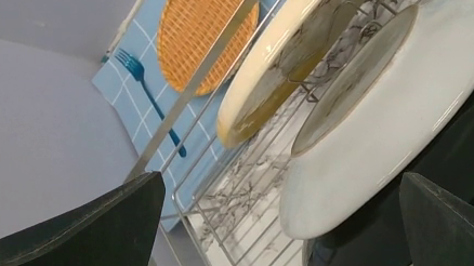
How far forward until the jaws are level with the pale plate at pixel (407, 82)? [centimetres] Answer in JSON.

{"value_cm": 7.0}

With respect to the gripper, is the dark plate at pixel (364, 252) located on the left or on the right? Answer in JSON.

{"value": "right"}

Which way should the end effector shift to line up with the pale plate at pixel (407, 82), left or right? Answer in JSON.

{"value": "right"}

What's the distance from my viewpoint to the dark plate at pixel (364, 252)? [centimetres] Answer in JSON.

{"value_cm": 20.1}

